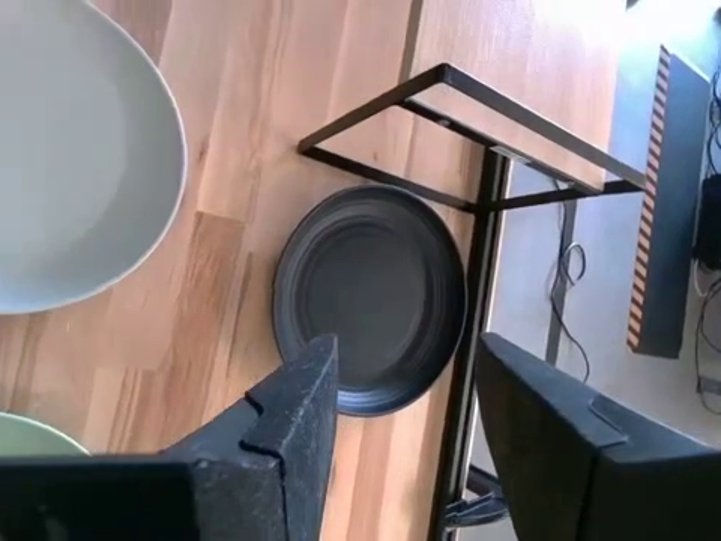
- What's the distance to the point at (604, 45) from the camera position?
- around 37.8 centimetres
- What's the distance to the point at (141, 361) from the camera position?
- around 34.4 centimetres
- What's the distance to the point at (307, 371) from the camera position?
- around 8.3 centimetres
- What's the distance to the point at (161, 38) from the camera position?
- around 34.4 centimetres
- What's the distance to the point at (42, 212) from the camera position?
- around 30.8 centimetres
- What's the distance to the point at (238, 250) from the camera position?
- around 37.8 centimetres
